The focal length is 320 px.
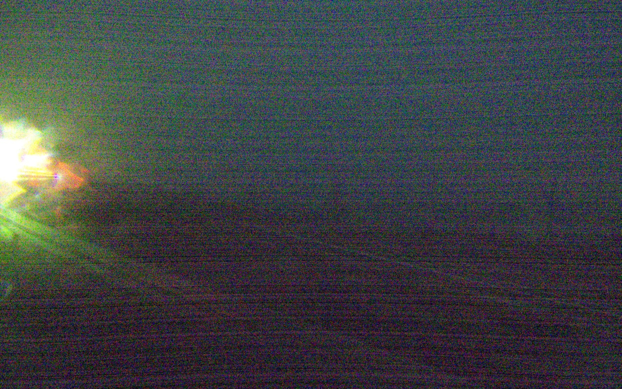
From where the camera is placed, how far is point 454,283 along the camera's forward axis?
7661 mm

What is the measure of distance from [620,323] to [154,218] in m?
13.5

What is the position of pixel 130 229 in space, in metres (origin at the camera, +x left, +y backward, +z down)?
(6.33, -11.11, 0.88)

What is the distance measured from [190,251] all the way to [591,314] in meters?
9.55

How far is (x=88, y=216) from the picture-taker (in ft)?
38.8

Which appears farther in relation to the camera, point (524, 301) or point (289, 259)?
point (289, 259)

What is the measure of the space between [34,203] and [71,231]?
9029 mm

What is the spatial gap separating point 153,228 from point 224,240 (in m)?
2.95

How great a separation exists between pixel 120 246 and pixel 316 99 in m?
9.80

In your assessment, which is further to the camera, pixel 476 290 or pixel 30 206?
pixel 30 206

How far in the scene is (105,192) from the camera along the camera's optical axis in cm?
2124

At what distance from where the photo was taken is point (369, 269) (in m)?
7.97

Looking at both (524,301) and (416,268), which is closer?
(524,301)

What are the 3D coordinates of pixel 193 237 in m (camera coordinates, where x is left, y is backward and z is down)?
(3.76, -10.15, 1.05)

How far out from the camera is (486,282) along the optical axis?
8.97m

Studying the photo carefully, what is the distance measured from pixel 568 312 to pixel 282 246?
6.86 m

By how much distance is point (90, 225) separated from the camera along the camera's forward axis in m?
11.5

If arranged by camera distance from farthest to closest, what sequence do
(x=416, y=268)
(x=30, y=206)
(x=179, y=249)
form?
1. (x=30, y=206)
2. (x=416, y=268)
3. (x=179, y=249)

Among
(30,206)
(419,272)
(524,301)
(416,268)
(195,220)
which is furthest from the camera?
(30,206)

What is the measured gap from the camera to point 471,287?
7.46 meters

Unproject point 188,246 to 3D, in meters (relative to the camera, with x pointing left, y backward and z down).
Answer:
(3.72, -9.59, 1.26)

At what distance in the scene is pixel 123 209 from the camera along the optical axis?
13916mm

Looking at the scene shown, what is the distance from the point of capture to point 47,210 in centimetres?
1441
